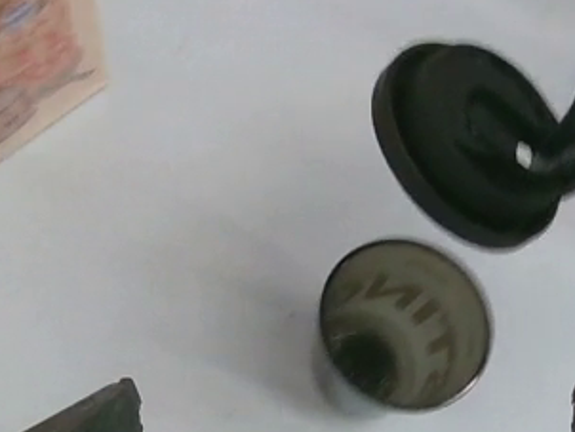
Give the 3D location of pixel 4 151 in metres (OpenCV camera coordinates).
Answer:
(-0.161, -0.035, 0.452)

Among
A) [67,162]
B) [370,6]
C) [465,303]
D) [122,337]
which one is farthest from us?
[370,6]

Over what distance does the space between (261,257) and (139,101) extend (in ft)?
0.416

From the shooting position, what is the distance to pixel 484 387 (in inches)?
17.44

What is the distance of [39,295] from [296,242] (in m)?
0.151

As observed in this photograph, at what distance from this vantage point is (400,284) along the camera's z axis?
40.5 cm

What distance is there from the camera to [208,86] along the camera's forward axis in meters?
0.503

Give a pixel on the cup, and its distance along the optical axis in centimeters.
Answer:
(404,328), 43.2 centimeters

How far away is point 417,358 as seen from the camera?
42.7 cm

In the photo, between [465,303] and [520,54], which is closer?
[465,303]

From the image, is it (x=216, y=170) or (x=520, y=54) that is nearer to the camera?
(x=216, y=170)

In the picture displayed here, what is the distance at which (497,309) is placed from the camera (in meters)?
0.467

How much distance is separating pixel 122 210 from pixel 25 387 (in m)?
0.116

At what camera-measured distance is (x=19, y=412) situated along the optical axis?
39.7 centimetres

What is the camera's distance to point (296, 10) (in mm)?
541

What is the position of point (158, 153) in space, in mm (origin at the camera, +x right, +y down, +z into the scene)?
(-78, -37, 477)

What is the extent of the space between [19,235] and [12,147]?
0.053m

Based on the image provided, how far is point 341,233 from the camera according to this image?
47.3 centimetres
